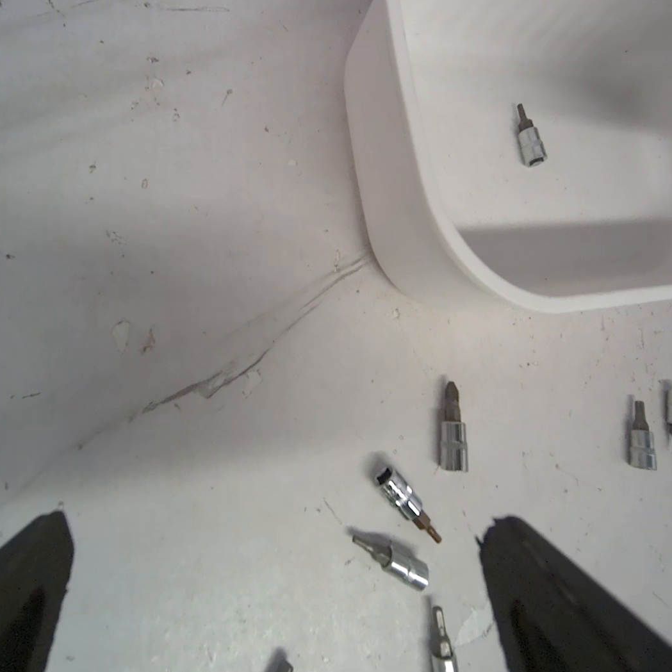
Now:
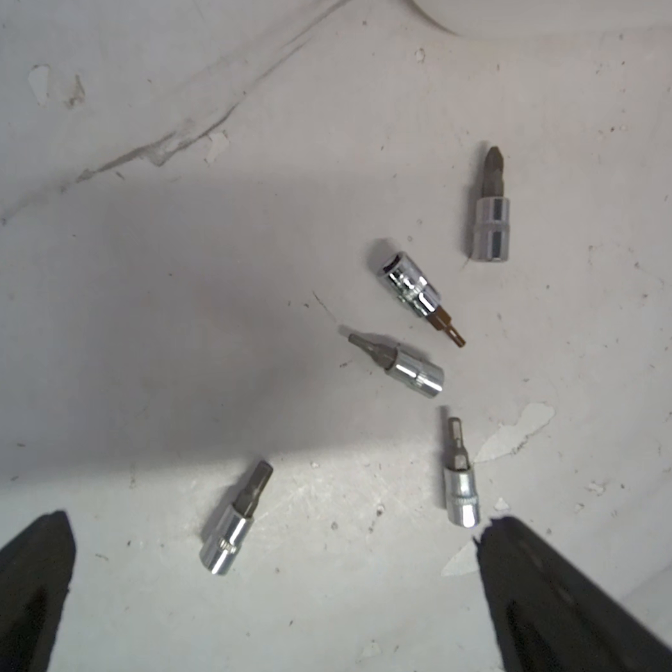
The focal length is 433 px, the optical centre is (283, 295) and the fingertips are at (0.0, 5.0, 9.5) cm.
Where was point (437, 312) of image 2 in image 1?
[421, 516]
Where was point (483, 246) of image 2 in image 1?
[449, 460]
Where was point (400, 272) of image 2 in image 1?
[392, 484]
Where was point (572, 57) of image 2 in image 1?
[496, 313]
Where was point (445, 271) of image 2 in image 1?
[422, 477]
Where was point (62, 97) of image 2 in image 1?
[137, 346]
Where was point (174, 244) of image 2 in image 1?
[216, 461]
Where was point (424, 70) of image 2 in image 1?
[399, 324]
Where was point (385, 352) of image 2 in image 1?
[382, 552]
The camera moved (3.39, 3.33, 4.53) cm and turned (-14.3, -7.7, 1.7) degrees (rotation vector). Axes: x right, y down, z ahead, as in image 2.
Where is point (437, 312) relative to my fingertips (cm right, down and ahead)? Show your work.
Same point in image 1: (421, 516)
Lens distortion: small, but non-square pixels can throw off triangulation
Depth by eye ≈ 14.6 cm
Right of the camera = (x - centre x) * depth / focal length = (437 - 283) * 14.6 / 433 = 5.2 cm
Down from the camera = (y - centre y) * depth / focal length = (312 - 295) * 14.6 / 433 = 0.6 cm
From the fingertips = (right, down, depth) - fingertips = (5.2, 0.6, 14.6) - (0.0, 5.0, 9.5) = (5.2, -4.4, 5.1) cm
Between the fingers? no
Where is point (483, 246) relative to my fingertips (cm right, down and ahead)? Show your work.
Same point in image 1: (449, 460)
Lens distortion: small, but non-square pixels can throw off triangulation
Depth by eye ≈ 14.8 cm
Right of the camera = (x - centre x) * depth / focal length = (483 - 283) * 14.8 / 433 = 6.8 cm
Down from the camera = (y - centre y) * depth / focal length = (246 - 295) * 14.8 / 433 = -1.7 cm
From the fingertips = (right, down, depth) - fingertips = (6.8, -1.7, 14.8) - (0.0, 5.0, 9.5) = (6.8, -6.7, 5.3) cm
Between the fingers? no
